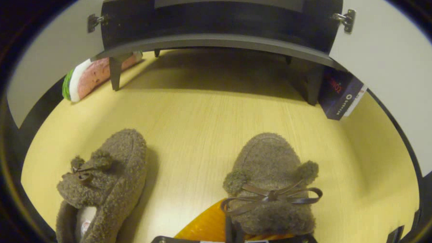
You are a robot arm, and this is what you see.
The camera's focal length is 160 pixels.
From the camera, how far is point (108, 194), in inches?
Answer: 4.1 inches
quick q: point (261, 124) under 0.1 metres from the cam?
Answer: no
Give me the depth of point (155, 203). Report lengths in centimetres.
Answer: 15.3 centimetres
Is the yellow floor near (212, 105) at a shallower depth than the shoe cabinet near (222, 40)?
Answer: no
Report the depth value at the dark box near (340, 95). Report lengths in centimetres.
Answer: 23.5 centimetres
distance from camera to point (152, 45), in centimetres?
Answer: 23.0 centimetres
